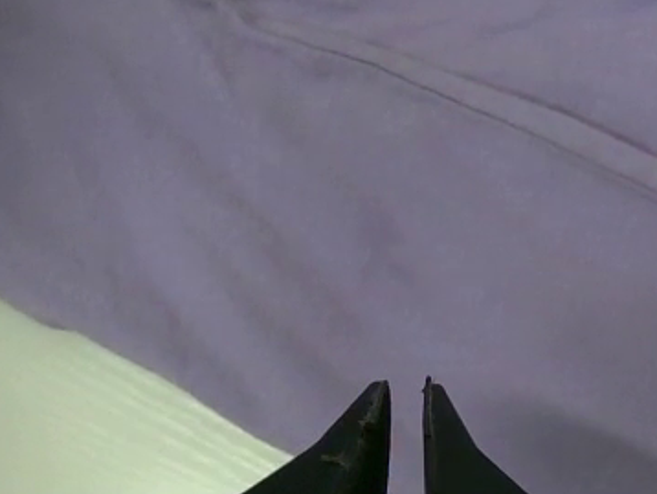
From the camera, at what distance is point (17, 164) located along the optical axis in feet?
0.843

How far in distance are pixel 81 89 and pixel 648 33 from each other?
180 mm

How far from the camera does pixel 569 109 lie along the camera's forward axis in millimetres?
207

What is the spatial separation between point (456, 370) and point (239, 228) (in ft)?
0.264

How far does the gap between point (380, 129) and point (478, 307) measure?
0.202 feet

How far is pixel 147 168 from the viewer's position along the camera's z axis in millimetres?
243

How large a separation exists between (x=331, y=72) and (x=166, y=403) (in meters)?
0.116

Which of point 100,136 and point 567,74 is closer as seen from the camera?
point 567,74

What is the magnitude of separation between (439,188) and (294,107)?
52 millimetres

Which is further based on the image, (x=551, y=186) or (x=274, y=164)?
(x=274, y=164)

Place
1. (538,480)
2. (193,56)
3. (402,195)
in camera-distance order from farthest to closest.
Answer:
(193,56), (402,195), (538,480)

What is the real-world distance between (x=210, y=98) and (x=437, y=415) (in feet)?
0.488

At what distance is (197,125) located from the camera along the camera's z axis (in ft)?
0.787

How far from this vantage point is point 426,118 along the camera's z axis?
0.219m

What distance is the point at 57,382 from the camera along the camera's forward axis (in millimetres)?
247

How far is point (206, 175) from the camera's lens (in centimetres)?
23.7

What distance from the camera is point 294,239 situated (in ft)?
0.746

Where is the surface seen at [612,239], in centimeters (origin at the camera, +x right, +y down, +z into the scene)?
(8.2, -0.2, 20.1)

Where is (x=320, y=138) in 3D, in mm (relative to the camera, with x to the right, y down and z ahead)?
(-2, -33, 228)

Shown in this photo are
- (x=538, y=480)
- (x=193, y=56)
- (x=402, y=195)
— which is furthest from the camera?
(x=193, y=56)

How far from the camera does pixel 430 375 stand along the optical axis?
21.1cm

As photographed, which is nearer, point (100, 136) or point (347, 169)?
point (347, 169)

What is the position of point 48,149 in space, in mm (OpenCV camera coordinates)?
(-91, -31, 254)
